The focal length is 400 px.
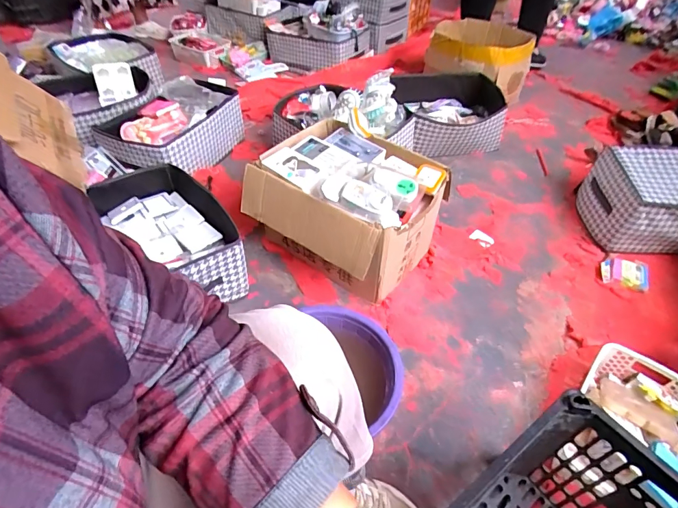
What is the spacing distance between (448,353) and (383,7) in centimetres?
173.1

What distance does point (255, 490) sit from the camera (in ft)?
0.82

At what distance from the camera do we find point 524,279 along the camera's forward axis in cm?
106.7

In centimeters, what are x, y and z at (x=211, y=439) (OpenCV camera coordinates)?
(-8.4, 12.2, 26.4)

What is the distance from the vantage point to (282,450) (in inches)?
10.33

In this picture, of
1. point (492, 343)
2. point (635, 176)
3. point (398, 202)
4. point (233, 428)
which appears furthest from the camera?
point (635, 176)

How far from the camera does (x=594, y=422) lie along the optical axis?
1.746 feet

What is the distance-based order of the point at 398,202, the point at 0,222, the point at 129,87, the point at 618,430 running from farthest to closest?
the point at 129,87
the point at 398,202
the point at 618,430
the point at 0,222

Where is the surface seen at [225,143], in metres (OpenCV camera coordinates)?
(-0.423, -0.413, 1.496)

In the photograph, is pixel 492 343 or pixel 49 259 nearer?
pixel 49 259

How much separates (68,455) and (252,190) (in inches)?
31.25

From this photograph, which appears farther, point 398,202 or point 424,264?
point 424,264

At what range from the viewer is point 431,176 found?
0.92 metres

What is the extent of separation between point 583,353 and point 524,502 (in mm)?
380

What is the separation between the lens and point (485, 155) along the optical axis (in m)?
1.50

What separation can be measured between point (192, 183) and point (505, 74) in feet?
4.01

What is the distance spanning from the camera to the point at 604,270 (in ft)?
3.57

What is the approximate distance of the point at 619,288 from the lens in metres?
1.05

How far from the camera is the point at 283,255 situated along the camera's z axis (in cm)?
110.8

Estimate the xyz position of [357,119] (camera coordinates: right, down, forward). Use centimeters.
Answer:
(4.7, -33.6, 100.1)

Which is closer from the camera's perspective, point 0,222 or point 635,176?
point 0,222

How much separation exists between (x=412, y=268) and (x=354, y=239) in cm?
28.8

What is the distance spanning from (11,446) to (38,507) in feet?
0.13
